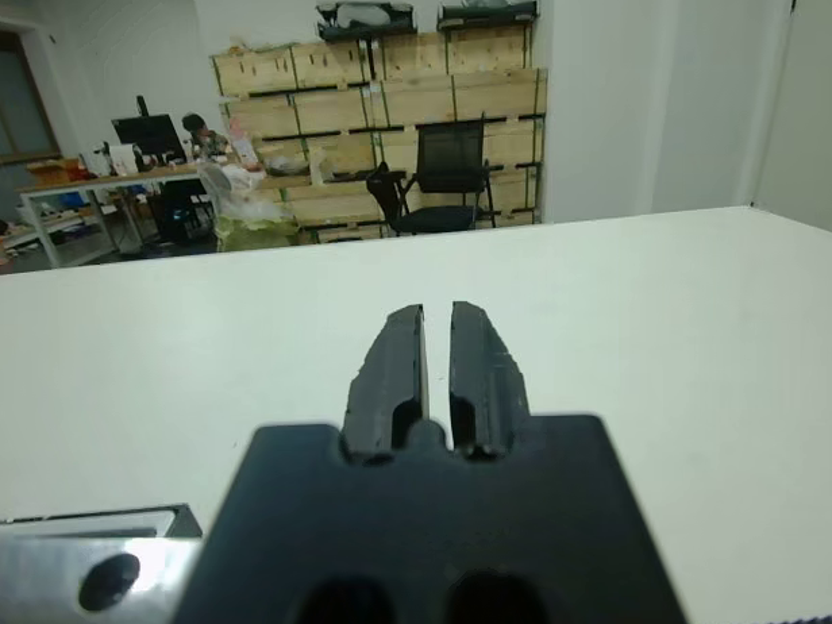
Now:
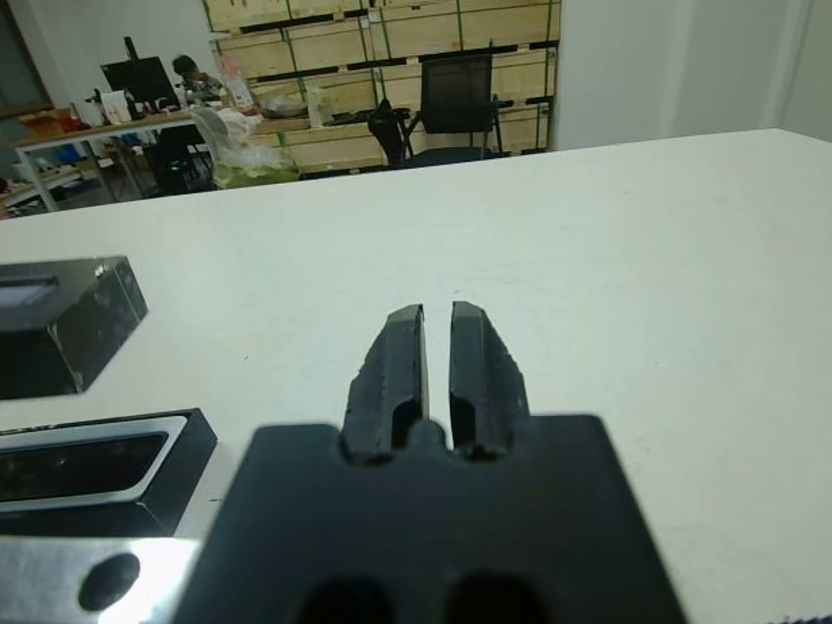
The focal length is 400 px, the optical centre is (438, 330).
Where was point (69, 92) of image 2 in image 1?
[79, 143]
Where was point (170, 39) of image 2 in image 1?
[180, 99]
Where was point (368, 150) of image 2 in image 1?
[365, 206]
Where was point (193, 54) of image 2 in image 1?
[203, 113]
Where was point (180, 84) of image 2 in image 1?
[188, 140]
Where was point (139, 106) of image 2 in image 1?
[147, 158]
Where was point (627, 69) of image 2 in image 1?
[609, 140]
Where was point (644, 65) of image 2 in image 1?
[625, 136]
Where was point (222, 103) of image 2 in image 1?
[227, 159]
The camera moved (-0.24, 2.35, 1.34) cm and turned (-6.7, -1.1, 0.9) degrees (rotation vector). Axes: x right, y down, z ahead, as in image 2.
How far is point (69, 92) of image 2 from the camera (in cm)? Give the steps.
Same point in image 1: (79, 143)
Lens distortion: too large to triangulate
Estimated depth ≈ 338.7 cm
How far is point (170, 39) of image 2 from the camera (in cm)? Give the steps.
Same point in image 1: (180, 99)
Lens distortion: small
With the camera's turn undone = (180, 99) rotated by (6.7, 1.1, -0.9) degrees = (167, 40)
Shift in x = 167 − 170 = -3 px, too small to triangulate
Estimated depth ≈ 311.8 cm
